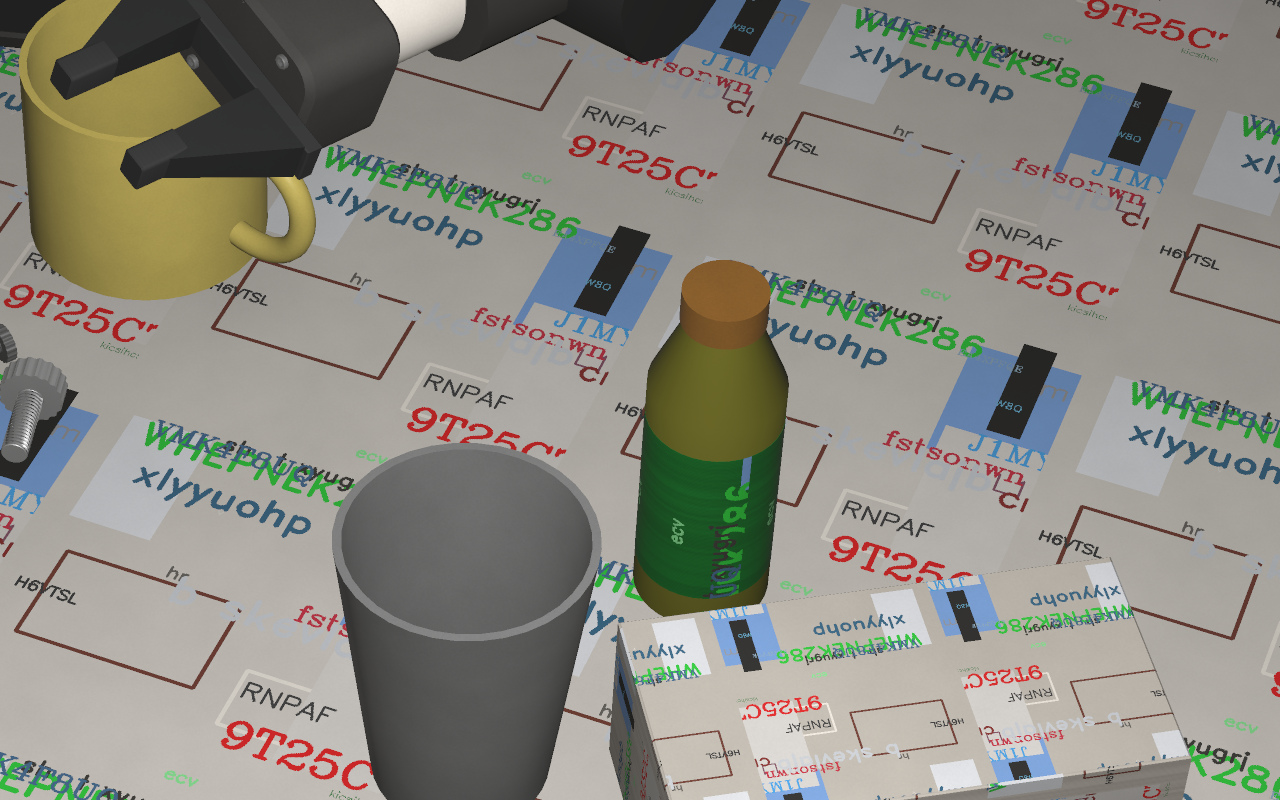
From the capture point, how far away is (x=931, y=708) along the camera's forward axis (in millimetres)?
1382

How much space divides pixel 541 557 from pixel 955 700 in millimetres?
147

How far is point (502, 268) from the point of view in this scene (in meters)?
1.616

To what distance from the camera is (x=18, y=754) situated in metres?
1.435

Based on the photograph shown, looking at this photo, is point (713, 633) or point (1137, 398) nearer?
point (713, 633)

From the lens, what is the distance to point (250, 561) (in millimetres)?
1503

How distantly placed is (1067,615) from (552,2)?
0.269 meters

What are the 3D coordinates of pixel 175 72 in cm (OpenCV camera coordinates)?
(-18.0, -12.7, 162.8)

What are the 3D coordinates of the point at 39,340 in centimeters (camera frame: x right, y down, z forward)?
(-22.5, -2.2, 157.6)

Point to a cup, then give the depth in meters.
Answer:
(464, 575), 1.427 meters

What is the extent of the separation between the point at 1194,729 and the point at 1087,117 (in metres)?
0.322

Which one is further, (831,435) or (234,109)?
(831,435)

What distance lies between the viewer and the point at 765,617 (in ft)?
4.613

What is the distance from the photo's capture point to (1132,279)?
162.9 centimetres

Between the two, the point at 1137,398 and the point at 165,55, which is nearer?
the point at 165,55

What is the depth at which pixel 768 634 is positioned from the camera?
4.596ft

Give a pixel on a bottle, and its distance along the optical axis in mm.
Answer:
[711,448], 1427 mm

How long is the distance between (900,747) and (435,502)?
0.577 feet

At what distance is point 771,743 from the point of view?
4.487 feet
